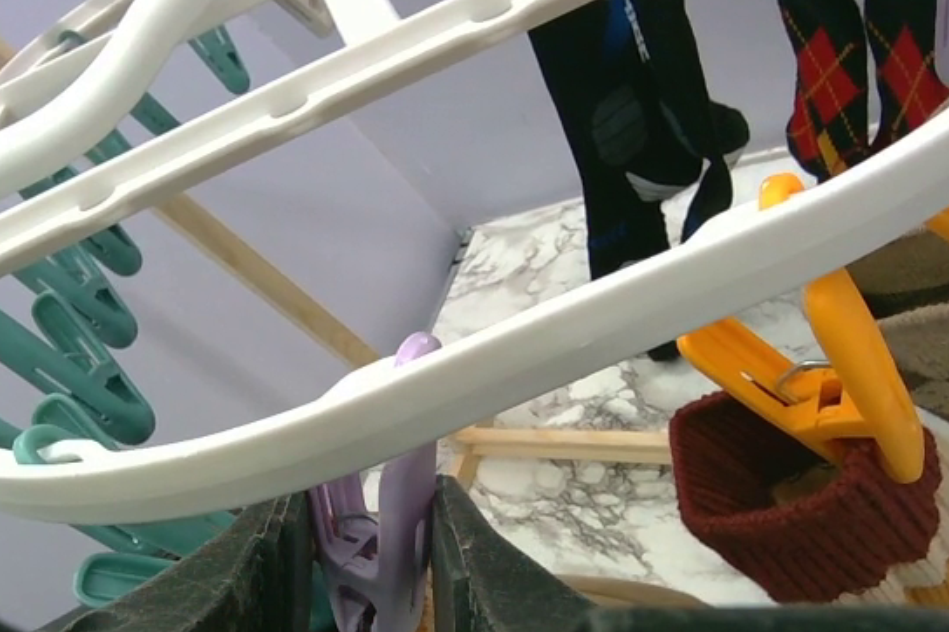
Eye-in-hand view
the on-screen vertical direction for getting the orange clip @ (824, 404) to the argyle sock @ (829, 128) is up
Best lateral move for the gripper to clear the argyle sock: left.
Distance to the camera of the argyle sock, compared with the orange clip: farther.
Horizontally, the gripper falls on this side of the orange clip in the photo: left
